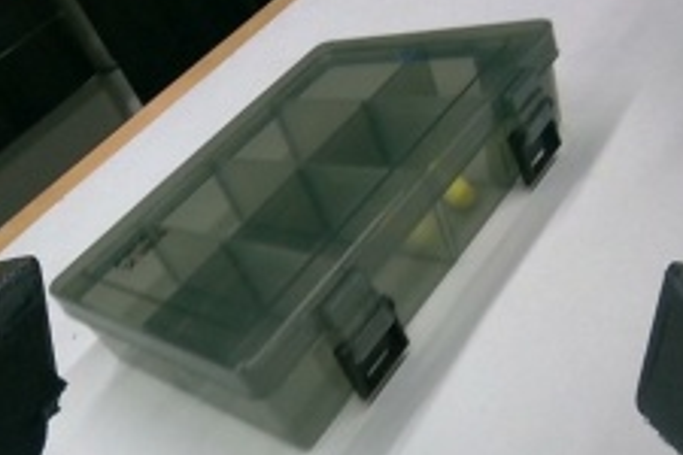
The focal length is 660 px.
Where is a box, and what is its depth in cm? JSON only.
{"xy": [326, 201], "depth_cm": 27.5}
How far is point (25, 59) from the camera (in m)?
1.773
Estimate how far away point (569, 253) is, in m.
0.235
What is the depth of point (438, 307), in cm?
24.2
